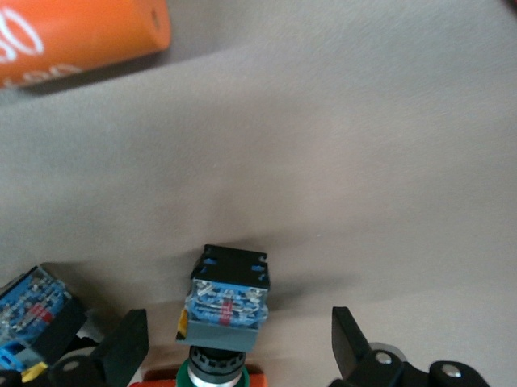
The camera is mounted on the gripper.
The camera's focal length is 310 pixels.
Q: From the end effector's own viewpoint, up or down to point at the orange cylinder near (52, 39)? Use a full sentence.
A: To be aimed dead at the orange cylinder near (52, 39), I should move in my camera view up.
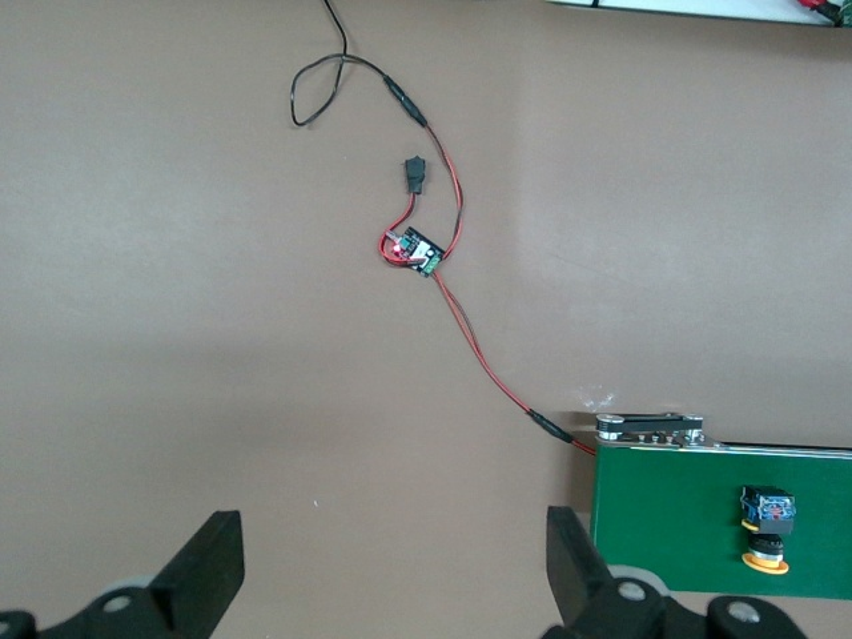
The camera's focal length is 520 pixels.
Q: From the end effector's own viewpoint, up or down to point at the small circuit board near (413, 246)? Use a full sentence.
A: To be aimed dead at the small circuit board, I should move in my camera view up.
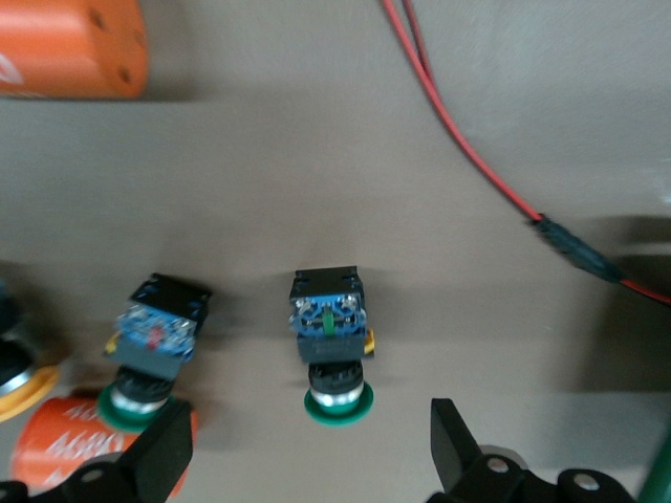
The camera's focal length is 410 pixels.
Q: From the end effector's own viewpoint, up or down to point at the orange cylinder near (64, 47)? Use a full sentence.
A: To be aimed dead at the orange cylinder near (64, 47), I should move in my camera view up.
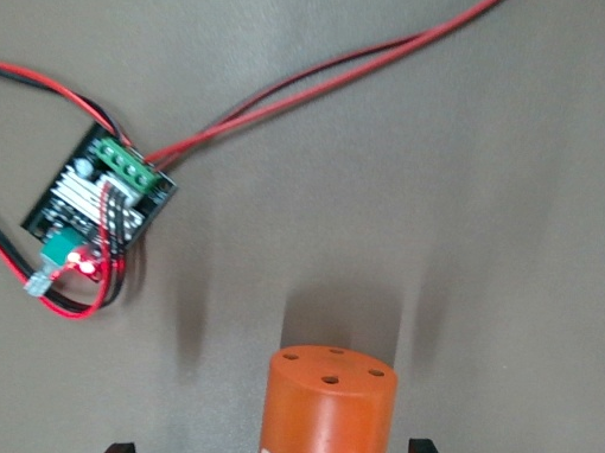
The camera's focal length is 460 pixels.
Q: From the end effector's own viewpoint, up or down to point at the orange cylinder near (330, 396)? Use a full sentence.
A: To be aimed dead at the orange cylinder, I should move in my camera view up.
